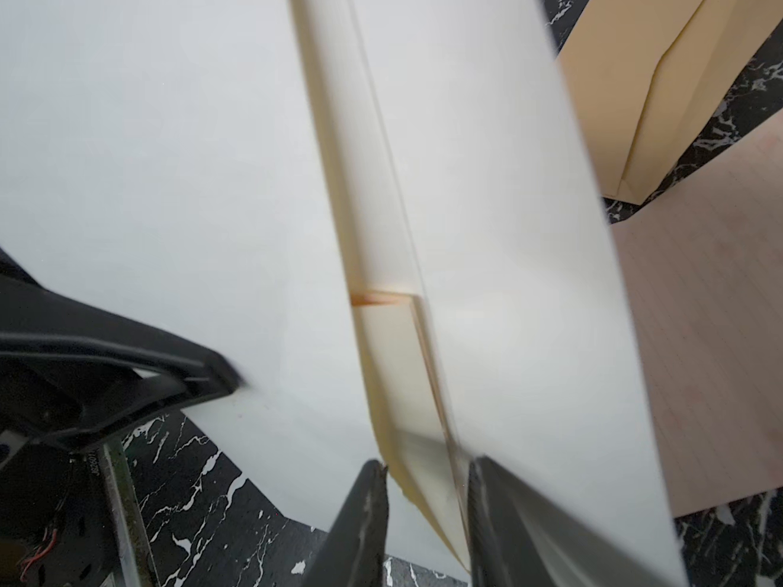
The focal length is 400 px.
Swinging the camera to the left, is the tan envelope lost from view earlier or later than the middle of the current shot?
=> Earlier
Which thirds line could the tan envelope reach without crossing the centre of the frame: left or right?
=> Right
